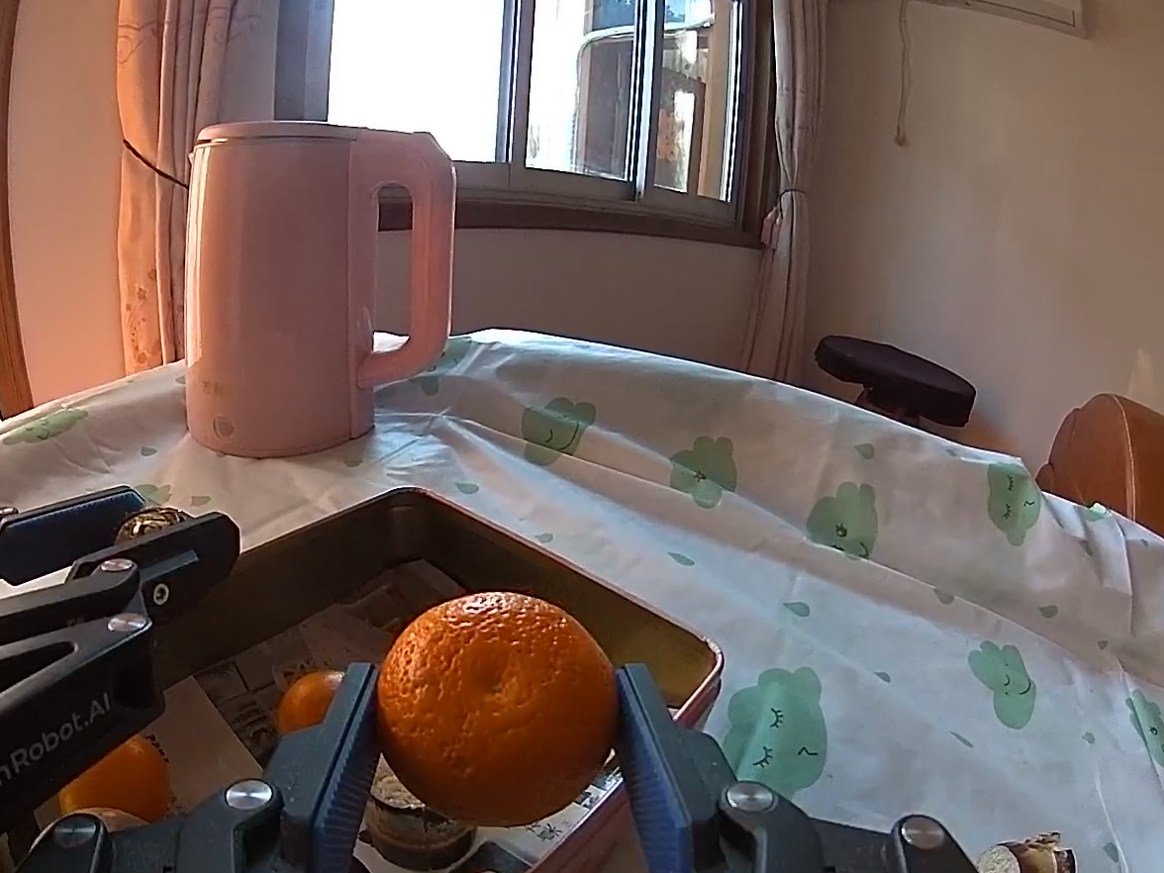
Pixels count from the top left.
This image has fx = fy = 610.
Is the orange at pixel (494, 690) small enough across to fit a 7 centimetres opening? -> yes
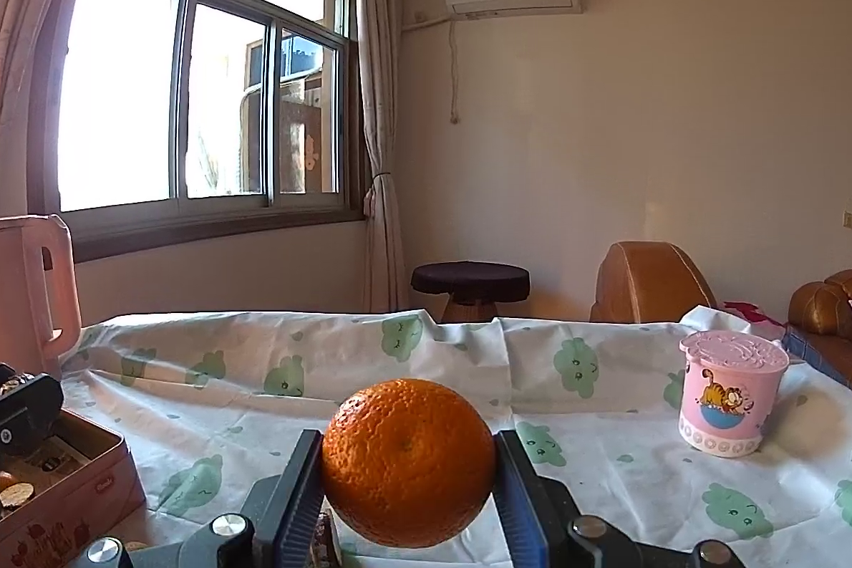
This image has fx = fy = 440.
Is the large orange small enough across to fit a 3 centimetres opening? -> no
